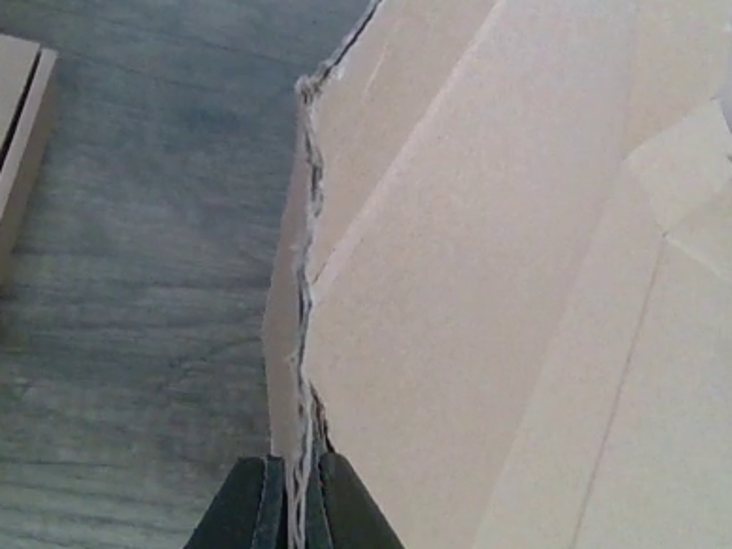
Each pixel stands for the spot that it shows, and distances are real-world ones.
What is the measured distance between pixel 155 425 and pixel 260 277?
0.270ft

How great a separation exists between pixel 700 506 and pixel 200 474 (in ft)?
0.76

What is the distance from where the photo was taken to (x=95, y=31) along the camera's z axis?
1.173 feet

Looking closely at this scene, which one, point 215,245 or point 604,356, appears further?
point 604,356

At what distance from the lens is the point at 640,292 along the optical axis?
0.41m

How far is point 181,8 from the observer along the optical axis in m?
0.39

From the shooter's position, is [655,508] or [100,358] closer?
[100,358]

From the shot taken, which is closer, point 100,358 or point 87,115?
point 100,358

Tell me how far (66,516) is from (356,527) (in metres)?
0.22

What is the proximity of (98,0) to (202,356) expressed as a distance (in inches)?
7.97

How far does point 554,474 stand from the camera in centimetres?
33.6

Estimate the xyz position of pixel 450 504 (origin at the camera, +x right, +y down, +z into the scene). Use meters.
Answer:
(0.032, 0.088, 0.294)

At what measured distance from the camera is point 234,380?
11.90 inches

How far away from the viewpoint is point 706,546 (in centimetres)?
35.0

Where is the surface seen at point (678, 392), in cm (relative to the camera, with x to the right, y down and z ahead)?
(15.3, 5.7, 38.5)

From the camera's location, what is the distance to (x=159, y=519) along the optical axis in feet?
0.88

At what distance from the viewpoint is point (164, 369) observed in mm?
294

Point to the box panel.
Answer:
(525, 243)
